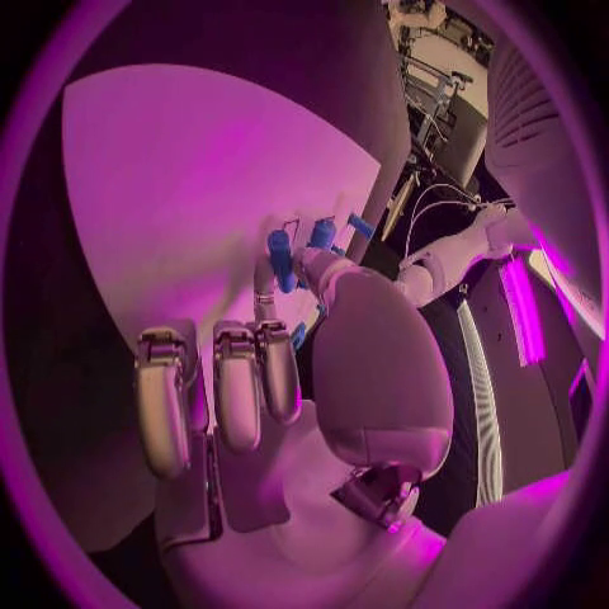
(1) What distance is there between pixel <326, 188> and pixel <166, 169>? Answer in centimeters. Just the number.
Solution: 15.0
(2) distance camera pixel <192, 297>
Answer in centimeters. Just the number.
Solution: 9.5
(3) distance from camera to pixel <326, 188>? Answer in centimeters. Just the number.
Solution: 16.3
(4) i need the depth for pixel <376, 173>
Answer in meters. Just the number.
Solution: 0.269
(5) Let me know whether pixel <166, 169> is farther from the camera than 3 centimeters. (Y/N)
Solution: Y
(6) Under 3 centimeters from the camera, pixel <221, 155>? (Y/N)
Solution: N
